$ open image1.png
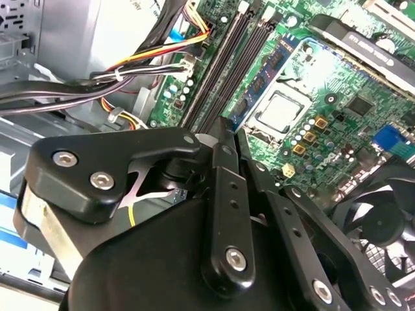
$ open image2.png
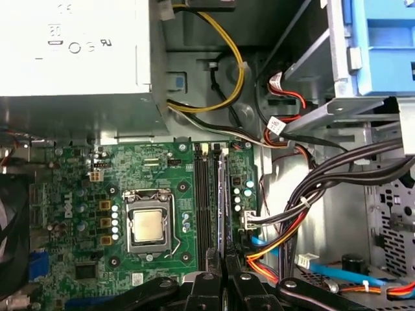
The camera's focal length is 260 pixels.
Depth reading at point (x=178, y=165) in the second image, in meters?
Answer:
0.282
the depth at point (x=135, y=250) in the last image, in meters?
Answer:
0.267
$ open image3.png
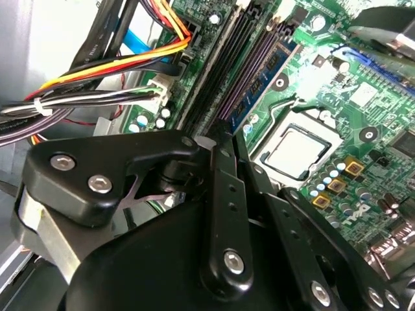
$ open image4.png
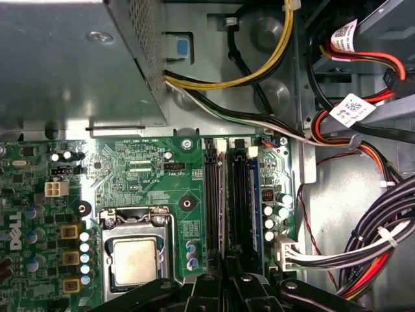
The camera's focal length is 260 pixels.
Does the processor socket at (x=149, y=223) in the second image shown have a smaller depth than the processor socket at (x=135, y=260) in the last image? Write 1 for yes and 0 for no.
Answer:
0
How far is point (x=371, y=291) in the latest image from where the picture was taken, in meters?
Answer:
0.144
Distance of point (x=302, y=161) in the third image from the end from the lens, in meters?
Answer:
0.309
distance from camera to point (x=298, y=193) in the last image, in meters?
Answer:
0.204
